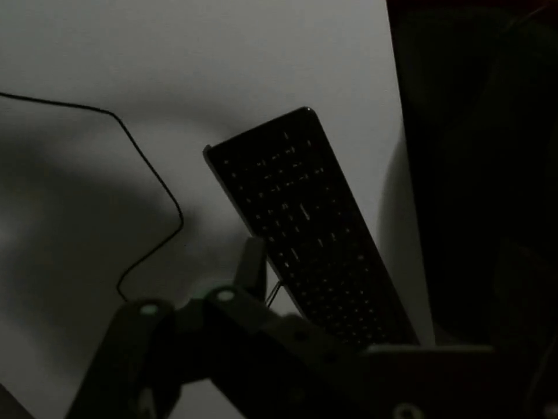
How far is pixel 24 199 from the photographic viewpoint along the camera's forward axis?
0.59 m

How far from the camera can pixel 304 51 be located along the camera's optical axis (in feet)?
1.48

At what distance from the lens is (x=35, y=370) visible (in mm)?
809

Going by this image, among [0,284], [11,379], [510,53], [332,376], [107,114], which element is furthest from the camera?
[11,379]

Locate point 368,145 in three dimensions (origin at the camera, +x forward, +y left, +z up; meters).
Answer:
(0.499, -0.106, 0.076)

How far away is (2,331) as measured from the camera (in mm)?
754

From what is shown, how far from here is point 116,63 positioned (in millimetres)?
480

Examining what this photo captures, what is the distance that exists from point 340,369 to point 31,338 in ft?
2.72

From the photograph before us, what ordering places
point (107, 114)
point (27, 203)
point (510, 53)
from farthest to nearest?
point (27, 203) → point (107, 114) → point (510, 53)

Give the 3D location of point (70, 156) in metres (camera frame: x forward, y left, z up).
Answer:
(0.550, 0.261, 0.066)

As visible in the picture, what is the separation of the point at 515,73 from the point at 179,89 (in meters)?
0.34

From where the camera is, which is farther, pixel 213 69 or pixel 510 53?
pixel 213 69

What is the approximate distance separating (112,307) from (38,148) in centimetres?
27.7

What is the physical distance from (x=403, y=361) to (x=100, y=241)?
0.60 m

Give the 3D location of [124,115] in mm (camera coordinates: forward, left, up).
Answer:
(512, 181, 111)

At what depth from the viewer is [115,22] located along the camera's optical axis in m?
0.46

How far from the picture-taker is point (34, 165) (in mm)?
562

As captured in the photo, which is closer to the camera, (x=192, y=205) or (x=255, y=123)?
(x=255, y=123)

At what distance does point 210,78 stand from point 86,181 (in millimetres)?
224

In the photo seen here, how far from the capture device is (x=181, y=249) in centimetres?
61.2

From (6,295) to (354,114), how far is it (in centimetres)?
61.9

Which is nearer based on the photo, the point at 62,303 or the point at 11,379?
the point at 62,303

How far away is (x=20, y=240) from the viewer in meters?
0.64
